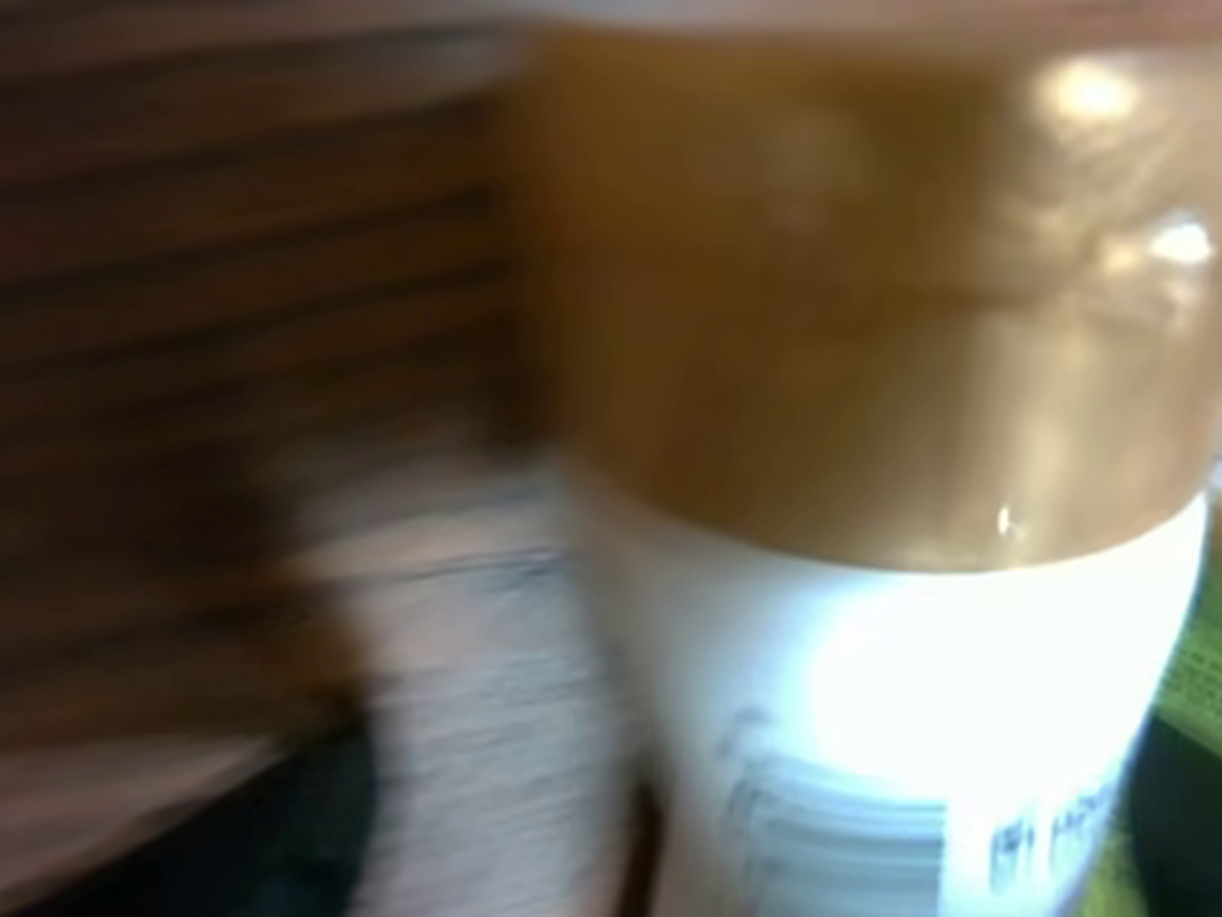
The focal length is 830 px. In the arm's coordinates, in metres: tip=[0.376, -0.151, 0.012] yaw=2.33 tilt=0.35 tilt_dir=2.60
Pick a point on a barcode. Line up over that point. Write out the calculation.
Barcode: pixel (843, 844)
Going straight down, the gripper lands at: (728, 754)
Error right in the image ≈ 0.006 m
Error up in the image ≈ 0.001 m
Image right, in the arm's axes = (cos(yaw), sin(yaw)) = (cos(2.33), sin(2.33)) = (-0.688, 0.725)
Image up, in the arm's axes = (-sin(yaw), cos(yaw)) = (-0.725, -0.688)
Move = error right × image right + error up × image up = 0.006 × (-0.688, 0.725) + 0.001 × (-0.725, -0.688) = (-0.005, 0.004) m
New position = tip + move = (0.376, -0.151) + (-0.005, 0.004) = (0.371, -0.147) m
Length of the move = √((-0.005)² + 0.004²) = 0.006 m
Already lined up (within 0.02 m)? 0.006 < 0.02, so yes
